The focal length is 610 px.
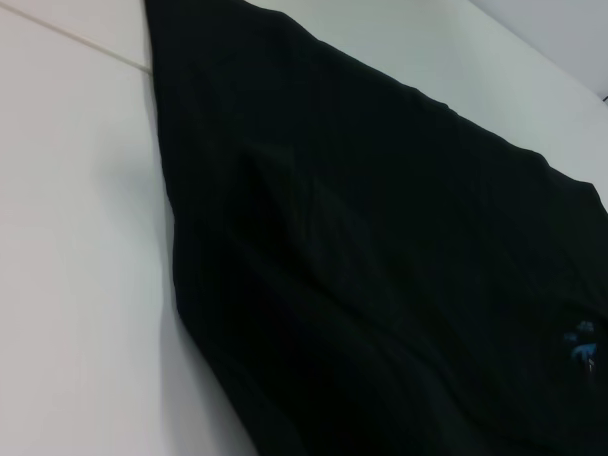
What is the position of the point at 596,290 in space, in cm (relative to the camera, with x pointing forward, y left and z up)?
(48.5, -23.0, -4.9)

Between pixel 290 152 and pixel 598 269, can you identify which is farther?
pixel 598 269

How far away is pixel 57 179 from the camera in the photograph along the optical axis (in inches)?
8.97

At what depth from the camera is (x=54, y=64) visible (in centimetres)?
26.8

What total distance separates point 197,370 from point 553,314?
0.923 feet

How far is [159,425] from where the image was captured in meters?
0.190

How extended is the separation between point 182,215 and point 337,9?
1.176 ft

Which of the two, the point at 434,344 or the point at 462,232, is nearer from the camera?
the point at 434,344

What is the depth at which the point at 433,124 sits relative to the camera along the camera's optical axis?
497 mm

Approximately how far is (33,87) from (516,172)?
0.421m

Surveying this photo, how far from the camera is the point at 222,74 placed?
0.341m

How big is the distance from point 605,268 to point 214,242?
411 millimetres

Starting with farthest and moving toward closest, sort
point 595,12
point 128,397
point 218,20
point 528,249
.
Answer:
point 595,12
point 528,249
point 218,20
point 128,397

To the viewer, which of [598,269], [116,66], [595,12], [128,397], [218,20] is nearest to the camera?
[128,397]

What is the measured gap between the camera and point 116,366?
194mm

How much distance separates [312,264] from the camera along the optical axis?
0.264 meters

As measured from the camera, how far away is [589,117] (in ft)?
3.118

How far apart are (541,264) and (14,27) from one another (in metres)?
0.371

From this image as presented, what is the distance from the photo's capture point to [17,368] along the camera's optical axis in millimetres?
175

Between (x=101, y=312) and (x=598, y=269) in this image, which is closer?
(x=101, y=312)

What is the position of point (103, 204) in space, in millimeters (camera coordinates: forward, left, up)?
(234, 77, 9)

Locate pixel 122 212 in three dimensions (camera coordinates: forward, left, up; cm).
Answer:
(23.7, 7.1, 0.6)

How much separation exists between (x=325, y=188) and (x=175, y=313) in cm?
12.8
